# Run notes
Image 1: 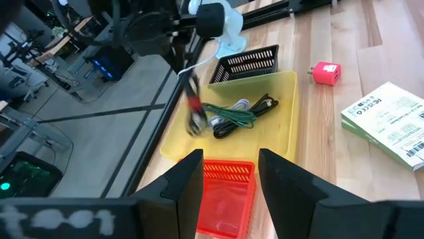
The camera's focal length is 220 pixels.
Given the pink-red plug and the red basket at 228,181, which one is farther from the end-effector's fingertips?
the pink-red plug
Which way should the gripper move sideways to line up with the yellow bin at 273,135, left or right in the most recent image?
right
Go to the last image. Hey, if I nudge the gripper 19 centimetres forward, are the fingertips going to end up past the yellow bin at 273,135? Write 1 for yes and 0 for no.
0
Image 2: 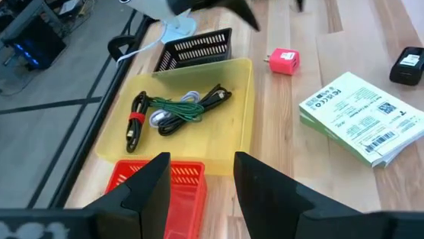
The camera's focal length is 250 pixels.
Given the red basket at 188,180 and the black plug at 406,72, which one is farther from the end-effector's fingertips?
the black plug
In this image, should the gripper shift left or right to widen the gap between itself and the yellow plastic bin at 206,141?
left
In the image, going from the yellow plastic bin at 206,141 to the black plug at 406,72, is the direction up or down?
up
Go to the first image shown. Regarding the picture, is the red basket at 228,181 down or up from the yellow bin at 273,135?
down
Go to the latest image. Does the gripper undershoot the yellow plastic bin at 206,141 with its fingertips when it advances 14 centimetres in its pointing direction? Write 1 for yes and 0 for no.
1
